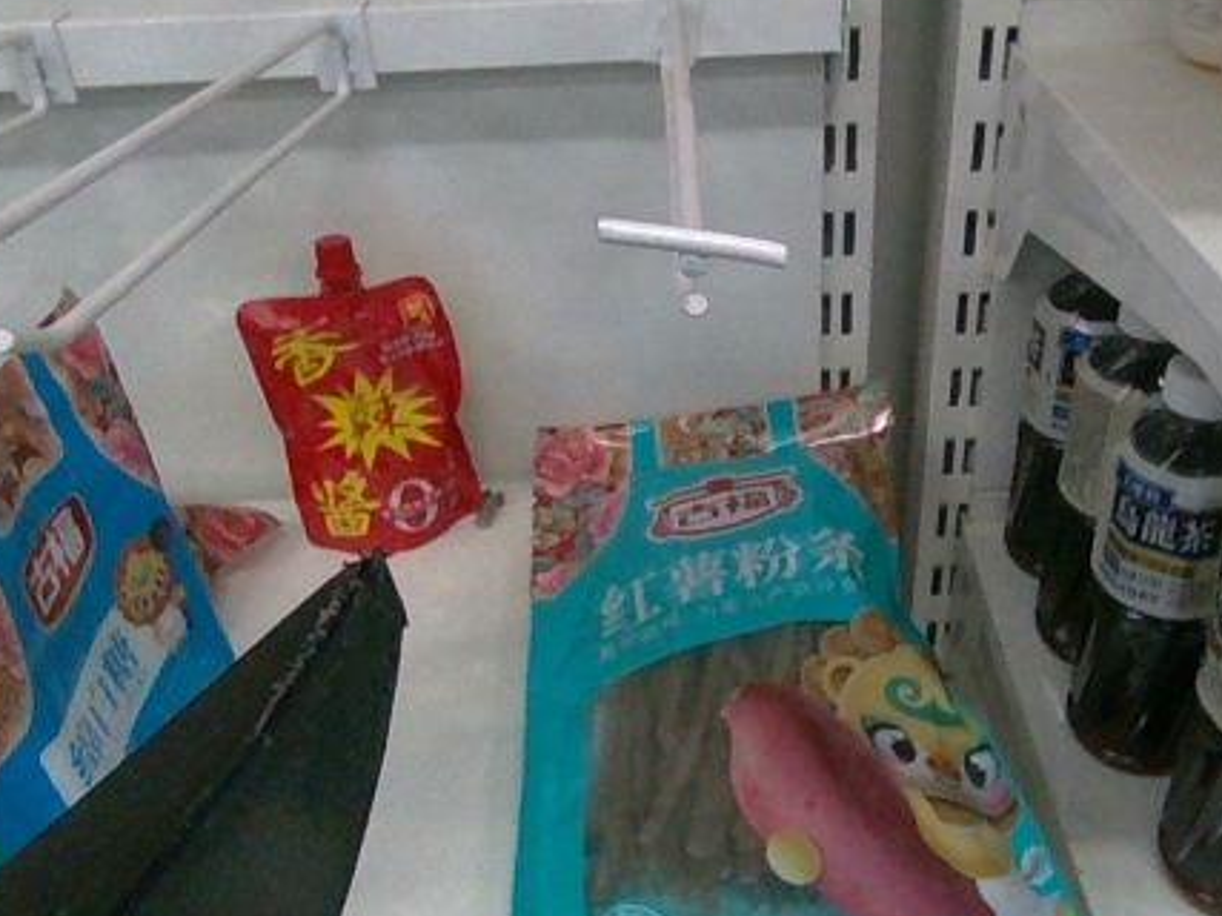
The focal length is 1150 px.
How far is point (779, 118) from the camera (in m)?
0.580
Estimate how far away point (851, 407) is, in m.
0.646
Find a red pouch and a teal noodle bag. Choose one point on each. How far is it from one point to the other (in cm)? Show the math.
Red pouch: pixel (356, 364), depth: about 56.7 cm
Teal noodle bag: pixel (771, 814), depth: about 40.8 cm
Gap across the image: about 25.8 cm
Depth gap = 56.7 - 40.8 = 15.9 cm
Straight-line distance = sqrt(gap across the image^2 + depth gap^2) = sqrt(25.8^2 + 15.9^2) = 30.3 cm
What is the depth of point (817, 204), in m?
0.609
